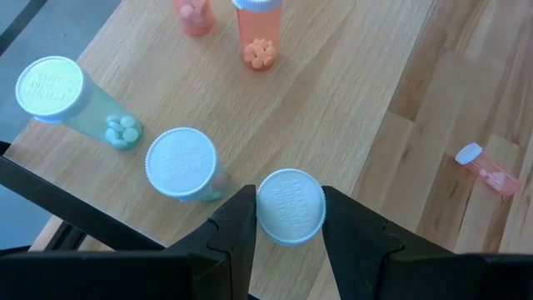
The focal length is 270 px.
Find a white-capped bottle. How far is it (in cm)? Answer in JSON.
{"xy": [290, 207], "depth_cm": 9.5}
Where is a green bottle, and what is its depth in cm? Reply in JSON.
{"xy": [71, 102], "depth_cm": 10.3}
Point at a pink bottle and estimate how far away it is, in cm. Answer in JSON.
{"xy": [486, 169], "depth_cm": 30.3}
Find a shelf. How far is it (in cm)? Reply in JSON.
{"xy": [334, 99], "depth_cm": 17.1}
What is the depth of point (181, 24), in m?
0.174
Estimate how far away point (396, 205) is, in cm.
29.6
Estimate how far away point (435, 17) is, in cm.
35.7
